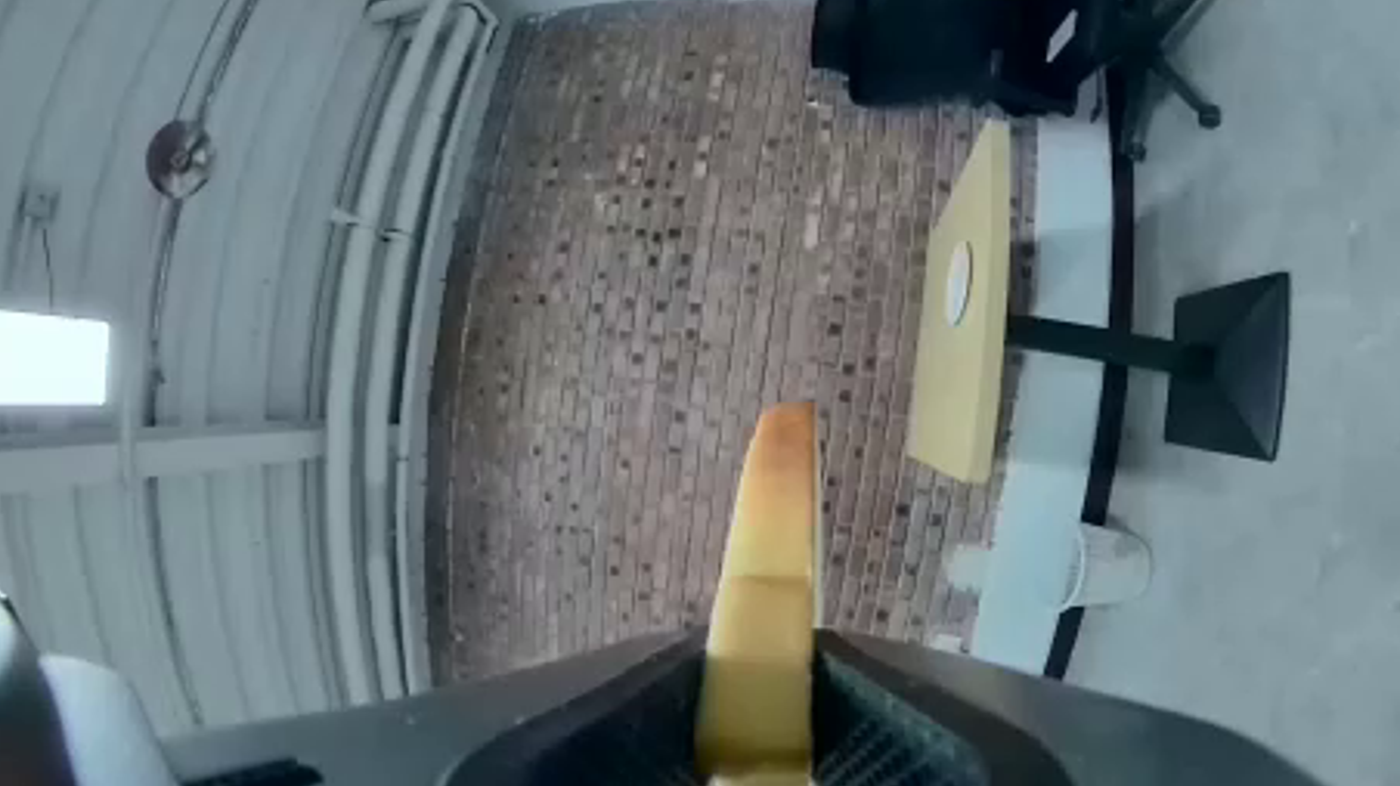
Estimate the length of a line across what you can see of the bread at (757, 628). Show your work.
Physical span ~ 2.3 cm
Endpoints: (709, 626), (811, 631)
Apparent span = sqrt((811 - 709)**2 + (631 - 626)**2) = 102 px
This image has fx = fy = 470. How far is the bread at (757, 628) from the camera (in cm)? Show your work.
Distance from the camera = focal length * physical span / apparent span = 470 * 2.3 / 102 = 10.6 cm
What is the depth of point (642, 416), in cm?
167.4
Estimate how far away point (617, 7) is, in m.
1.625
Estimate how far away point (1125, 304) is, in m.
1.341
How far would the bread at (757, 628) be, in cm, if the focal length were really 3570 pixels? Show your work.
Distance from the camera = focal length * physical span / apparent span = 3570 * 2.3 / 102 = 80.5 cm
